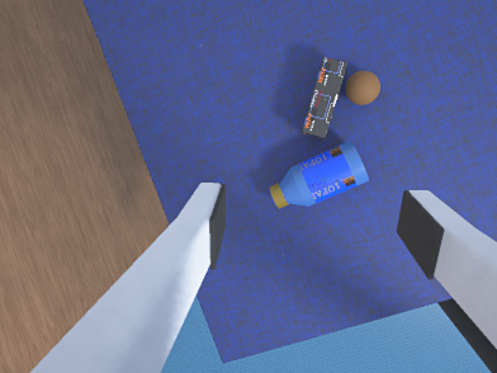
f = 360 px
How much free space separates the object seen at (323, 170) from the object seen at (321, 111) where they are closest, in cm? 1.4
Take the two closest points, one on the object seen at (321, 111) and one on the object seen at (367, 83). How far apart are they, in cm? 0.5
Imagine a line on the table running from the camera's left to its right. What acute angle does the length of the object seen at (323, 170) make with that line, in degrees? 25
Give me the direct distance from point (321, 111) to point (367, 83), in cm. 6.0
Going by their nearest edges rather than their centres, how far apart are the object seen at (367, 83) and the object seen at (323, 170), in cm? 4.4
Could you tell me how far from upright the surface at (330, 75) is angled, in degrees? 90
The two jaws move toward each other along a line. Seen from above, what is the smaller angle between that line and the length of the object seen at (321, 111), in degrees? 76
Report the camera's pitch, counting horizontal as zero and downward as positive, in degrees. 77
